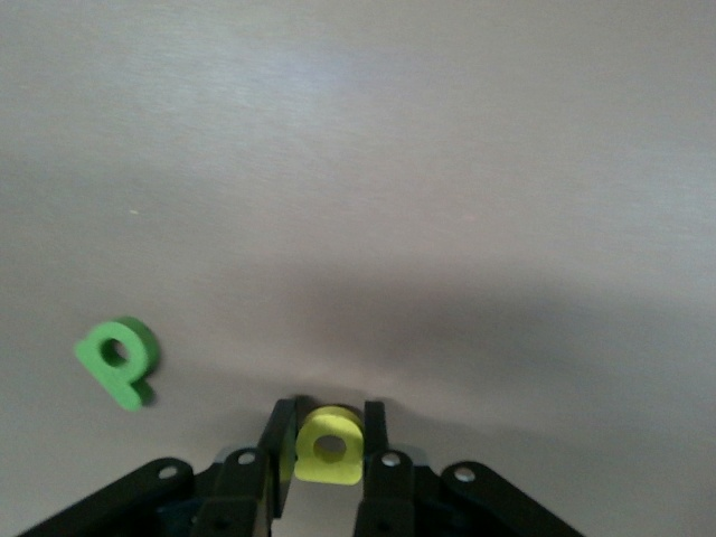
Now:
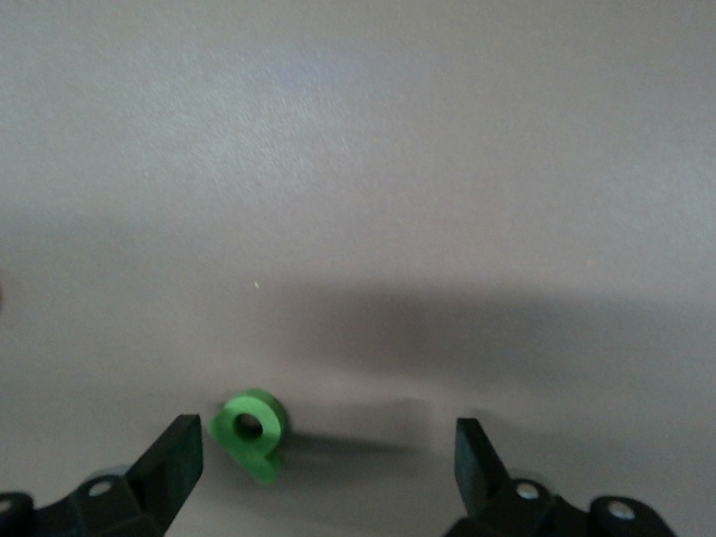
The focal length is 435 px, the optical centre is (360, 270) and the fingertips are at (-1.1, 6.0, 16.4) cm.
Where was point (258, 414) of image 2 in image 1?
[126, 341]
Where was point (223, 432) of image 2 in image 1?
[87, 352]
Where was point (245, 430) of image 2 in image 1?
[115, 355]
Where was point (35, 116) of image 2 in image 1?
out of view
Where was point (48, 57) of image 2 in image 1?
out of view
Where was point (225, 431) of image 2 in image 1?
[90, 351]
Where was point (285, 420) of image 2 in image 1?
[157, 353]
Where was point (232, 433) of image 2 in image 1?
[97, 355]
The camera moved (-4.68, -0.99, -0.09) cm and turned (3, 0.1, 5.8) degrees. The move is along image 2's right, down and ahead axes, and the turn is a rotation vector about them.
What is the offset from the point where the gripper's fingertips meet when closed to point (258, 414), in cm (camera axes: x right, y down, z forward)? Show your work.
Same point in image 1: (126, 341)
Lens distortion: small
Corrected for the turn = (126, 341) rotated by (-3, -0.1, -5.8) degrees = (132, 388)
Disparity in x = 132 − 258 = -126 px
Pixels from centre = 132 − 360 = -228 px
Depth = (focal length × move right − pixels from centre × move ahead) / disparity = (435 × (-4.68) − (-228) × (-0.09)) / (-126) = (-2035.8 − 20.52) / (-126) = -2056.32 / (-126) = 16.3 cm
Right of the camera = (x − centre x) × depth / focal length = (258 − 360) × 16.3 / 435 = -3.8 cm
Down from the camera = (y − centre y) × depth / focal length = (414 − 270) × 16.3 / 435 = 5.4 cm
From the fingertips = (right, down, depth) − fingertips = (-3.8, 5.4, 16.3) − (-1.1, 6.0, 16.4) = (-2.7, -0.6, -0.1) cm
Between the fingers? maybe
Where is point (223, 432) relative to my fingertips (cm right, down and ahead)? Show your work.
Same point in image 1: (87, 352)
Lens distortion: small
Corrected for the turn = (87, 352) rotated by (-3, -0.1, -5.8) degrees = (93, 404)
Disparity in x = 93 − 223 = -130 px
Pixels from centre = 93 − 360 = -267 px
Depth = (focal length × move right − pixels from centre × move ahead) / disparity = (435 × (-4.68) − (-267) × (-0.09)) / (-130) = (-2035.8 − 24.03) / (-130) = -2059.83 / (-130) = 15.8 cm
Right of the camera = (x − centre x) × depth / focal length = (223 − 360) × 15.8 / 435 = -5.0 cm
Down from the camera = (y − centre y) × depth / focal length = (432 − 270) × 15.8 / 435 = 5.9 cm
From the fingertips = (right, down, depth) − fingertips = (-5.0, 5.9, 15.8) − (-1.1, 6.0, 16.4) = (-3.9, -0.1, -0.6) cm
Between the fingers? maybe
